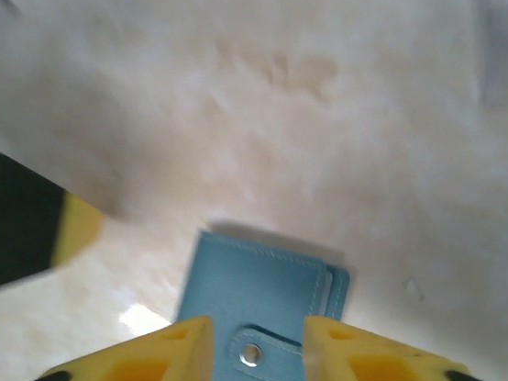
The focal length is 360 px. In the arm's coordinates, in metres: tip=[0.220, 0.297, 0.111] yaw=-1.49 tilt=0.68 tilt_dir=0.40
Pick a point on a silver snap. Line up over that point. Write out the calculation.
Silver snap: at (251, 354)
Where the gripper would land: (301, 302)
Error right in the picture ≈ -0.024 m
Error up in the picture ≈ -0.024 m
Picture right, in the arm's axes = (cos(yaw), sin(yaw)) = (cos(-1.49), sin(-1.49)) = (0.081, -0.997)
Picture up, in the arm's axes = (-sin(yaw), cos(yaw)) = (0.997, 0.081)
Move = error right · picture right + error up · picture up = -0.024 · (0.081, -0.997) + (-0.024) · (0.997, 0.081) = (-0.026, 0.022) m
New position = tip + move = (0.220, 0.297) + (-0.026, 0.022) = (0.194, 0.319) m
Length of the move = √((-0.026)² + 0.022²) = 0.034 m
Lined up to begin with (within 0.02 m)? 0.034 ≥ 0.02, so no
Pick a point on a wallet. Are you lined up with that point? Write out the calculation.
Wallet: at (258, 290)
Where the gripper would land: (301, 302)
Error right in the picture ≈ -0.022 m
Error up in the picture ≈ 0.006 m
Picture right, in the arm's axes = (cos(yaw), sin(yaw)) = (cos(-1.49), sin(-1.49)) = (0.081, -0.997)
Picture up, in the arm's axes = (-sin(yaw), cos(yaw)) = (0.997, 0.081)
Move = error right · picture right + error up · picture up = -0.022 · (0.081, -0.997) + 0.006 · (0.997, 0.081) = (0.004, 0.022) m
New position = tip + move = (0.220, 0.297) + (0.004, 0.022) = (0.224, 0.319) m
Length of the move = √(0.004² + 0.022²) = 0.022 m
Lined up (within 0.02 m)? 0.022 ≥ 0.02, so no
